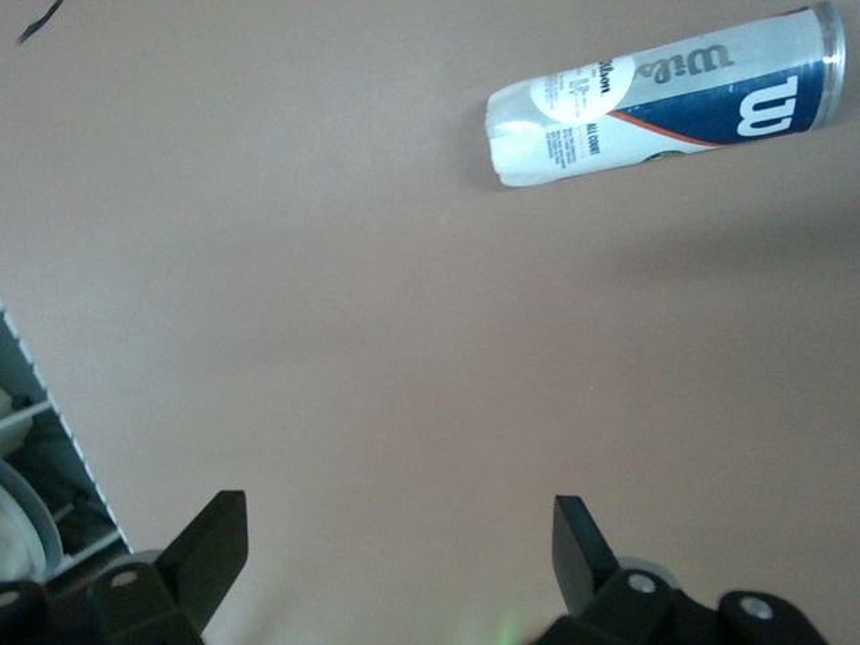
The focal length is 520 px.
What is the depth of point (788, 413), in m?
0.459
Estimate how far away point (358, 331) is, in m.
0.547
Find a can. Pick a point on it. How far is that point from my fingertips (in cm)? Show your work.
Where the fingertips would meet: at (401, 525), depth ≈ 16.4 cm
Can: at (762, 79), depth ≈ 31.8 cm
Forward = object depth − fingertip depth = 31.8 − 16.4 = 15.4 cm
Right of the fingertips ≈ 21.3 cm
Down from the fingertips ≈ -21.5 cm
Straight-line distance = √(forward² + right² + down²) = √(15.4² + 21.3² + (-21.5)²) = 34.0 cm
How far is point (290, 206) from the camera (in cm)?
51.3
